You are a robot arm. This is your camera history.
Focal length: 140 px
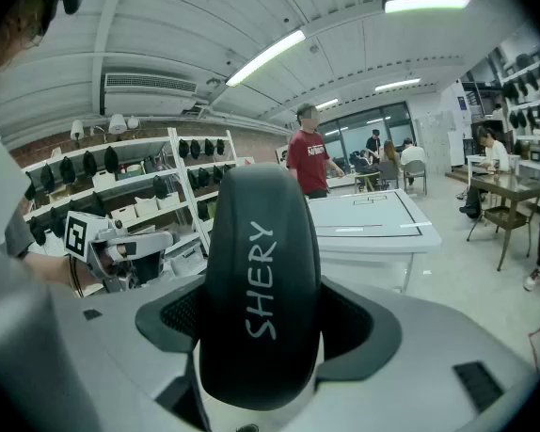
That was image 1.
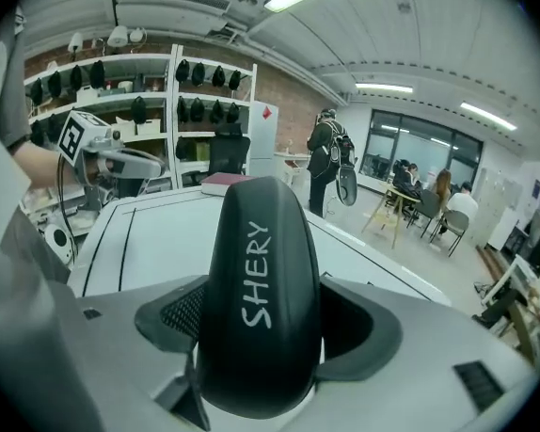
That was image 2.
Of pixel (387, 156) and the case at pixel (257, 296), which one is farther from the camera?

pixel (387, 156)

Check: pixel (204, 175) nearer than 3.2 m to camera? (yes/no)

yes

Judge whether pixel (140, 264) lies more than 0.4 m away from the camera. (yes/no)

no

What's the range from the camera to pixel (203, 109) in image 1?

about 2.01 m

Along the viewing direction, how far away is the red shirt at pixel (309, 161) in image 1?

about 1.32 m

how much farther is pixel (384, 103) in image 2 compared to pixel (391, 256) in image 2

about 1.37 m

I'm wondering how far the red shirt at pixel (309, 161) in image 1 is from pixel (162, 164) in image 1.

about 2.09 m

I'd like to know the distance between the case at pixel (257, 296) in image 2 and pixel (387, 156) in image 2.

about 5.39 m

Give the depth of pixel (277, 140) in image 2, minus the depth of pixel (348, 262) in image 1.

2.49 m

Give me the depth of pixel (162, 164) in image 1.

about 1.76 m

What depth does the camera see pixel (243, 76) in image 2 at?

about 1.34 m

